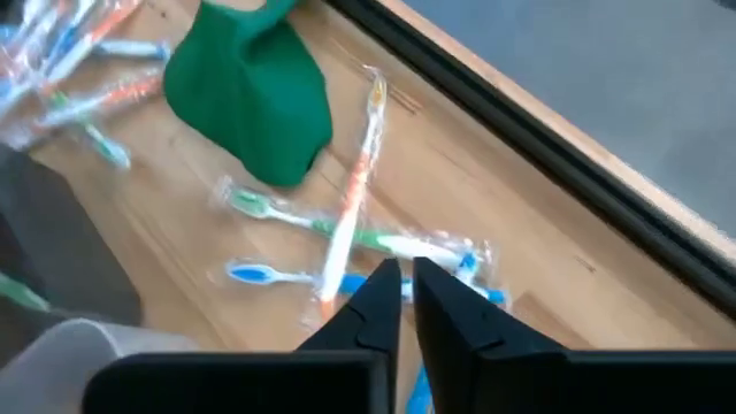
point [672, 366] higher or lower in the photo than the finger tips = Lower.
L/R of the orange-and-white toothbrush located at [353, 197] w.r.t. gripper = Left.
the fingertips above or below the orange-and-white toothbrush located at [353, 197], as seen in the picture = Below.
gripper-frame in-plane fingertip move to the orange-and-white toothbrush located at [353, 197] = Left: 2.6 cm; down: 2.9 cm.
